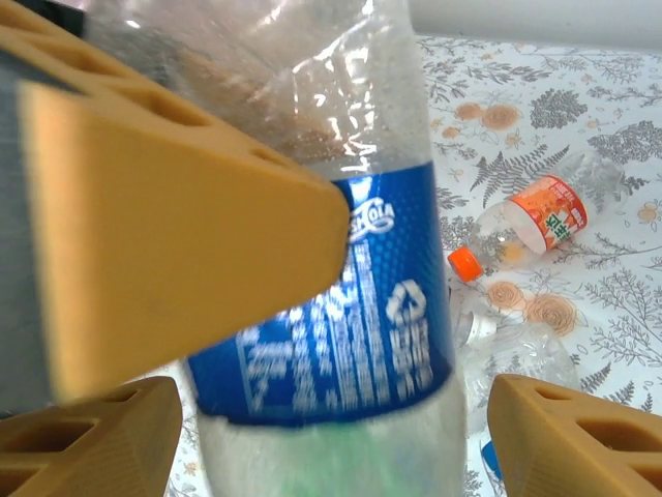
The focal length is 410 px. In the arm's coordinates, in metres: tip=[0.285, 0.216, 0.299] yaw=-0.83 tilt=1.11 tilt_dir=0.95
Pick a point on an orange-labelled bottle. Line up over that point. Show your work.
Orange-labelled bottle: at (533, 212)
Going straight down, the gripper lands at: (334, 396)
Error right in the picture ~ 0.093 m
Error up in the picture ~ 0.195 m
Picture right, in the arm's axes = (cos(yaw), sin(yaw)) = (cos(-0.83), sin(-0.83)) = (0.675, -0.738)
Picture up, in the arm's axes = (-sin(yaw), cos(yaw)) = (0.738, 0.675)
Move = error right * picture right + error up * picture up = 0.093 * (0.675, -0.738) + 0.195 * (0.738, 0.675) = (0.207, 0.063) m
New position = tip + move = (0.285, 0.216) + (0.207, 0.063) = (0.492, 0.279) m
Distance to move = sqrt(0.207**2 + 0.063**2) = 0.216 m
Lined up already (within 0.02 m)? 0.216 >= 0.02, so no
